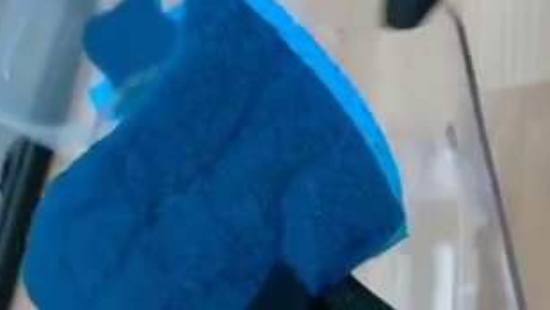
Measure the point at (287, 4) to the point at (194, 230), straight line. Give it in cm. Tell me briefly. Straight line: 30.0 centimetres.
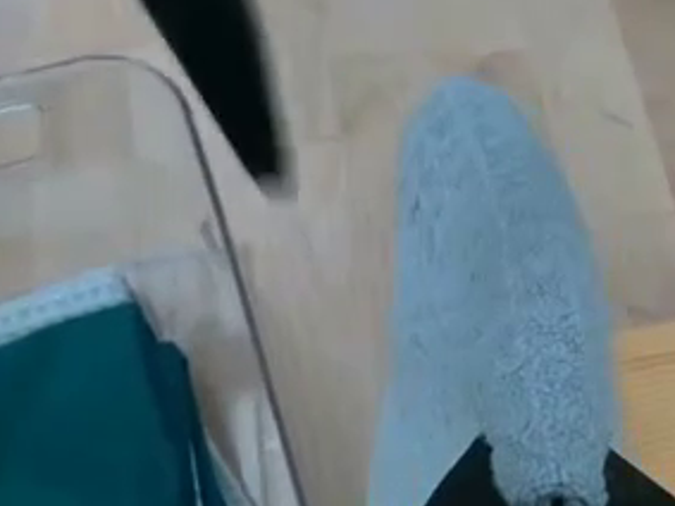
Measure the point at (454, 504) to the point at (251, 399), straight line. Give it in cm. Tell me briefly. Straight line: 24.3 centimetres.
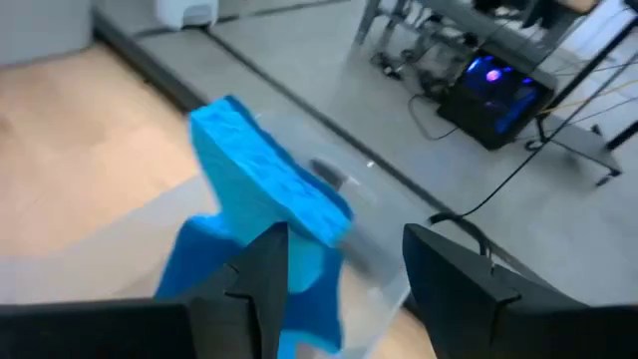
Measure the point at (324, 130) to the point at (285, 99), straight line. Give it in cm. Tell me briefly. Straight line: 29.5 centimetres.
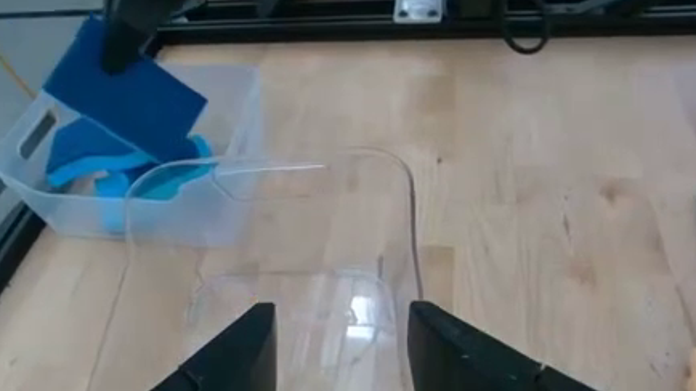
Measure the point at (360, 210) to the point at (214, 242), straight line. Give it in cm. Tell me briefly. Straight line: 11.9 centimetres.
